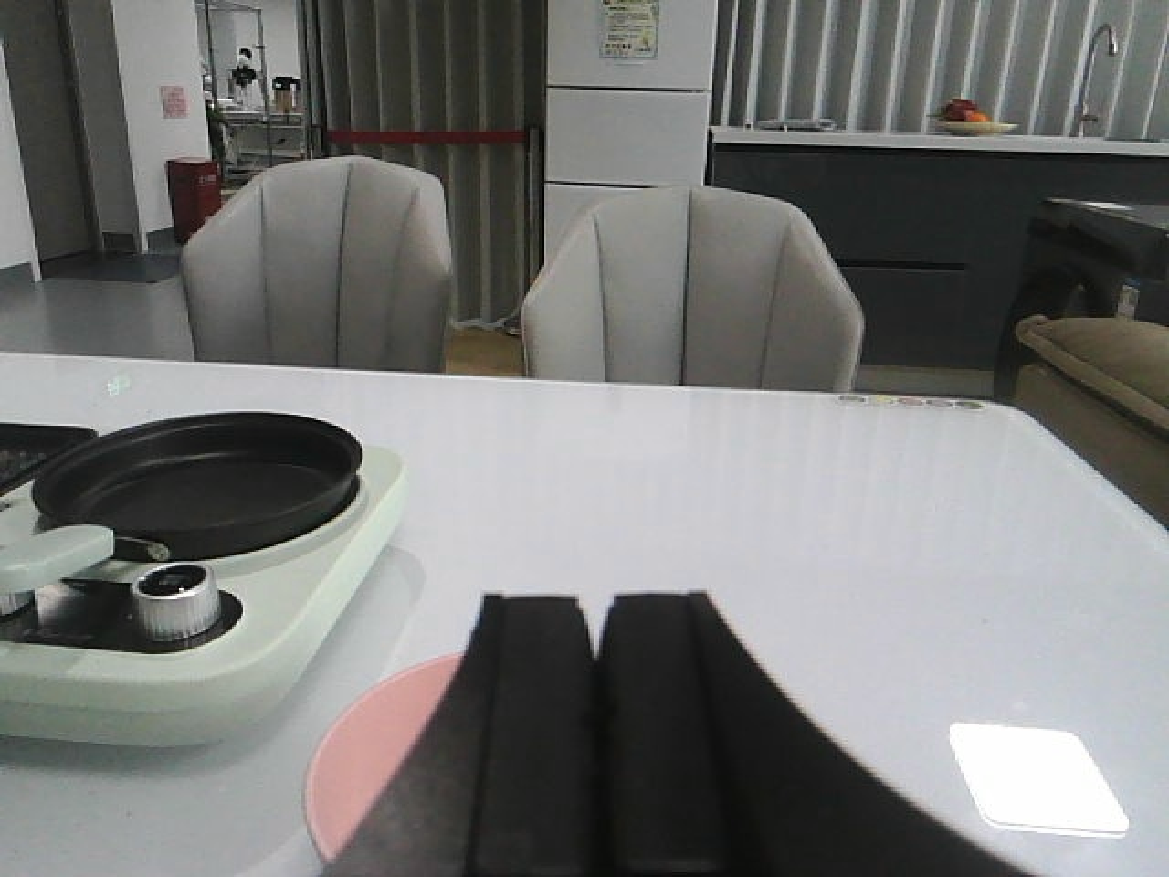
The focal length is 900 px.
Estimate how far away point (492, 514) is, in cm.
62.7
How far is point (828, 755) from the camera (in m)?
0.08
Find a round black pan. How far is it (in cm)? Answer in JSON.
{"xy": [198, 481], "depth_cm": 53.3}
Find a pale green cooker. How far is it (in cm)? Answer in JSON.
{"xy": [238, 638], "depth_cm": 37.5}
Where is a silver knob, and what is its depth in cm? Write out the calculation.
Location: (179, 596)
Endpoints: (166, 566), (188, 640)
Apparent size = √((188 − 166)² + (640 − 566)²) = 77 px
True size ≈ 3.4 cm
Depth = focal length × true size ÷ apparent size = 900 × 3.4 ÷ 77 = 39.7 cm
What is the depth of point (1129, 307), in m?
1.67
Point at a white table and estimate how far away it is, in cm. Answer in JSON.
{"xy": [766, 530], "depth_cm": 61.5}
